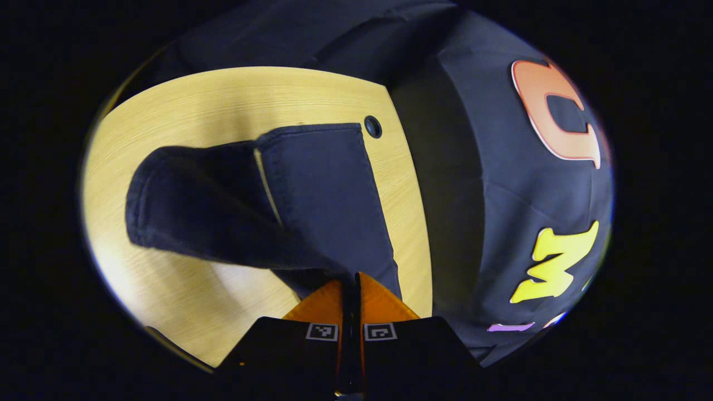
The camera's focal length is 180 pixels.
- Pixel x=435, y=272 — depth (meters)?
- 0.561 m
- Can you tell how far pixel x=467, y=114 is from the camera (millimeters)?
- 278 mm
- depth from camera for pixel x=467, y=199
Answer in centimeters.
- 37.2 cm
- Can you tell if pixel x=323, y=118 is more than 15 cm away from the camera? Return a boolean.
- True
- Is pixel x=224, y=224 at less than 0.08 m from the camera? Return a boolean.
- False
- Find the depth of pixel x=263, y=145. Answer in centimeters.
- 16.7 cm
